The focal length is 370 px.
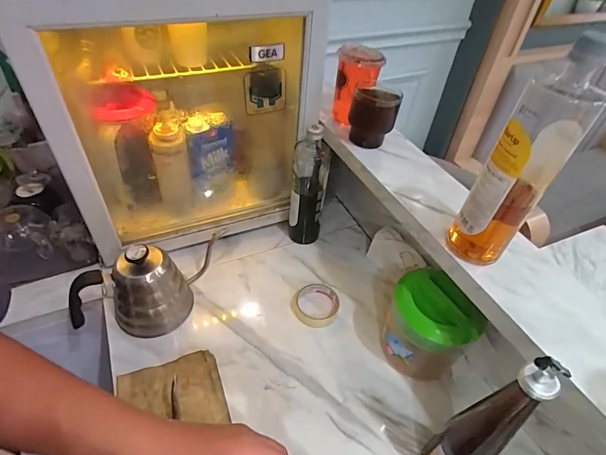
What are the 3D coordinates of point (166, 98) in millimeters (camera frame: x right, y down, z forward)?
(-279, -262, 756)

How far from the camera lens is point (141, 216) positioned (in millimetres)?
738

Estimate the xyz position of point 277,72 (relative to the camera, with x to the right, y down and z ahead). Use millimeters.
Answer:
(-44, -265, 636)

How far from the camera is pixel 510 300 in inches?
17.47

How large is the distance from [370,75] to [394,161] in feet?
0.516

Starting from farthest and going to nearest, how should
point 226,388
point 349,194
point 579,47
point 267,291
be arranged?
point 349,194 > point 267,291 > point 226,388 > point 579,47

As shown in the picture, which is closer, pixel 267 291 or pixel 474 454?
pixel 474 454

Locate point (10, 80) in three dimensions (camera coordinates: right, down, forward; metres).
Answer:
(-0.627, -0.314, 0.796)

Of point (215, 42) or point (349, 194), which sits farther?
point (349, 194)

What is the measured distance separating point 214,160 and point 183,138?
2.90 inches

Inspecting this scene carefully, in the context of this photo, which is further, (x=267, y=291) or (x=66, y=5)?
(x=267, y=291)

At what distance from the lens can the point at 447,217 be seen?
547 millimetres

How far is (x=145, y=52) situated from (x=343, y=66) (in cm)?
35.2

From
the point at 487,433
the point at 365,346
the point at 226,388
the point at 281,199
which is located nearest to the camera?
the point at 487,433

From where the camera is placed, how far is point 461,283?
1.547 feet

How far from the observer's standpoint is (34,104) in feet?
1.616

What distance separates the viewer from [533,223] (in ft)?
4.441

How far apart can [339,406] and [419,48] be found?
3.985 ft

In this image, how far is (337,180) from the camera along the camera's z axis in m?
0.935

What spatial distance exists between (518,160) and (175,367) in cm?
56.8

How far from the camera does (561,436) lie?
52.2 centimetres

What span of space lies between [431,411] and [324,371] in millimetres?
177

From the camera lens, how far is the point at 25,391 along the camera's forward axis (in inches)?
12.94
